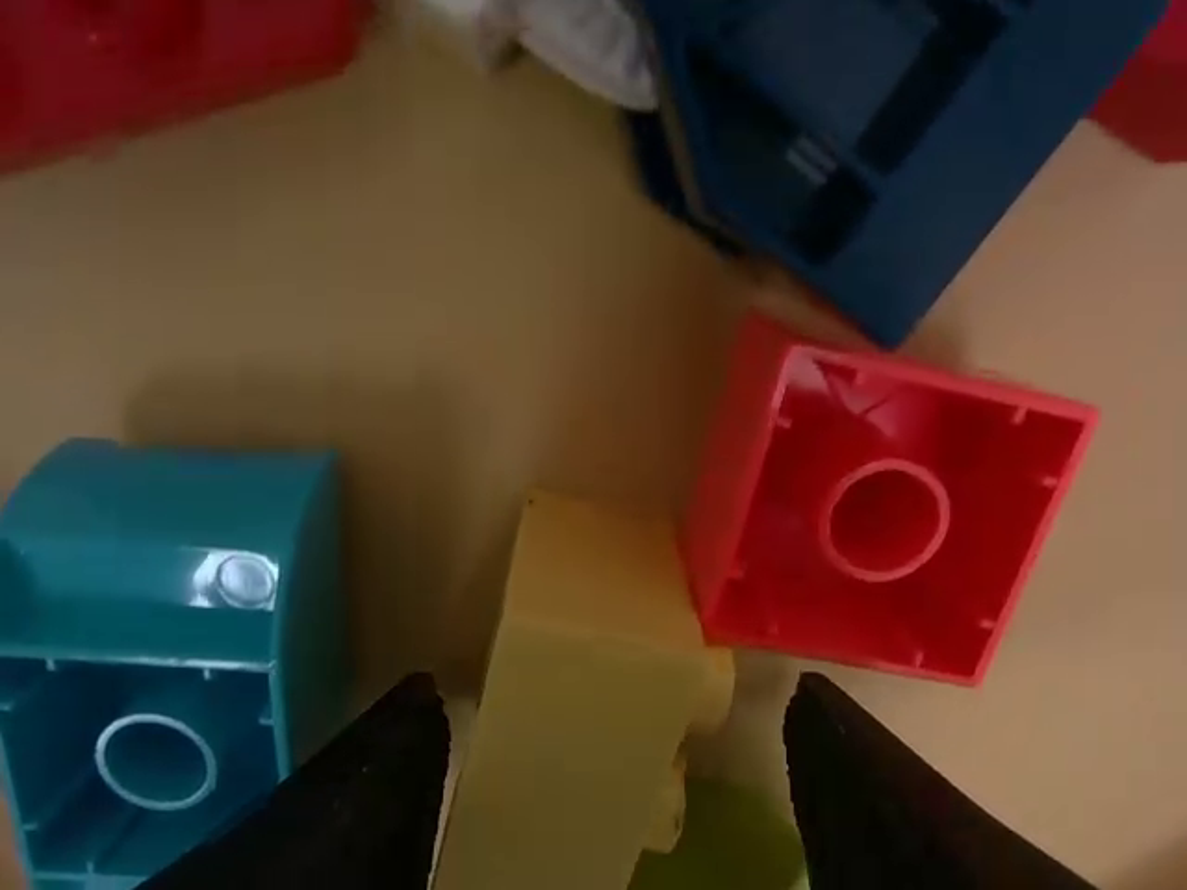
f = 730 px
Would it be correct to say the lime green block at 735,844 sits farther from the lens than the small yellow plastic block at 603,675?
yes
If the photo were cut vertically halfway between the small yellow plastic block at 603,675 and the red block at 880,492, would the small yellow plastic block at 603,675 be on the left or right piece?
left
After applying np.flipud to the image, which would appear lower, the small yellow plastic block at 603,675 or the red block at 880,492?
the red block
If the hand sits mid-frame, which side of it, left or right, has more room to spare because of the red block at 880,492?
left
